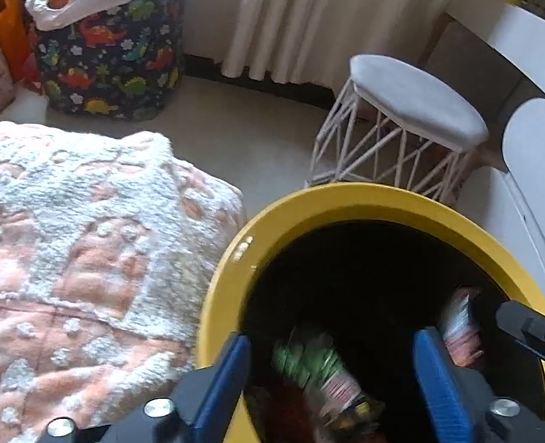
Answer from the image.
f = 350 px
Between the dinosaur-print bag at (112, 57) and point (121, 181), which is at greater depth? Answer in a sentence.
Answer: The dinosaur-print bag at (112, 57) is further away.
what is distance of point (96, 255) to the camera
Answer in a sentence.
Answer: The depth is 0.19 m.
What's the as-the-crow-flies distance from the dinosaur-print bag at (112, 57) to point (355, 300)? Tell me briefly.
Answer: ~0.96 m
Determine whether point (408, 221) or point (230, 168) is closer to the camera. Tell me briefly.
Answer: Looks like point (408, 221).
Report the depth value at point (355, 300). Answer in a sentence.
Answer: That's 0.31 m.
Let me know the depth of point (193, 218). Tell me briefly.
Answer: 0.25 m from the camera.
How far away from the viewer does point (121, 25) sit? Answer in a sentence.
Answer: That's 0.81 m.
